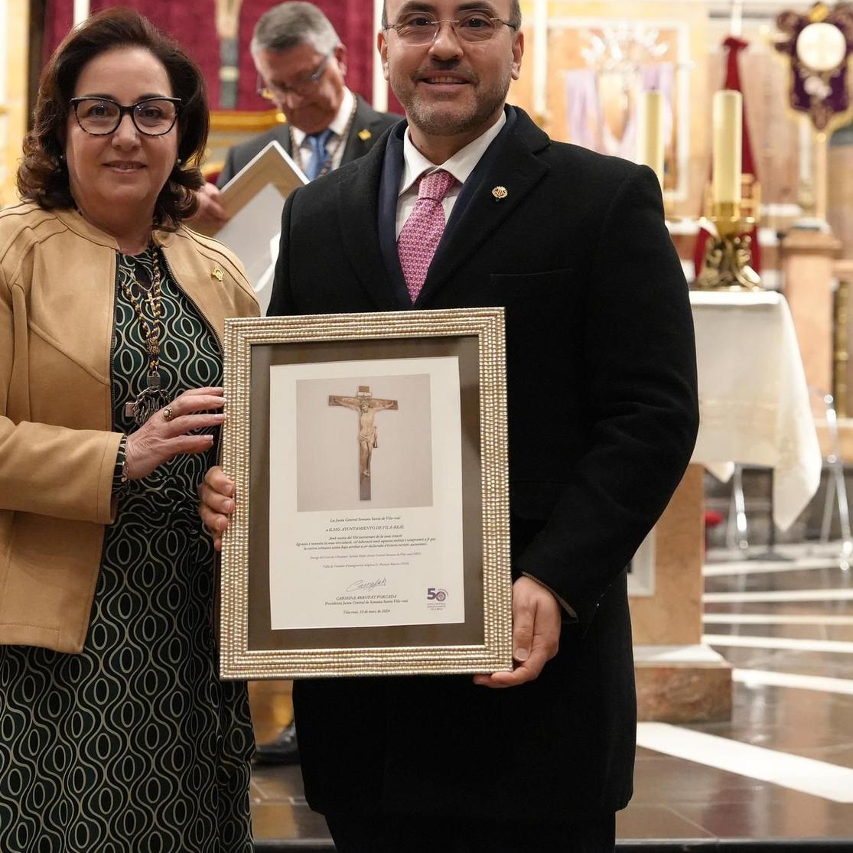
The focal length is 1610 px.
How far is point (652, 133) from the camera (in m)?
5.250
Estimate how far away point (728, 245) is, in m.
4.938
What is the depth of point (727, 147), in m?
4.965
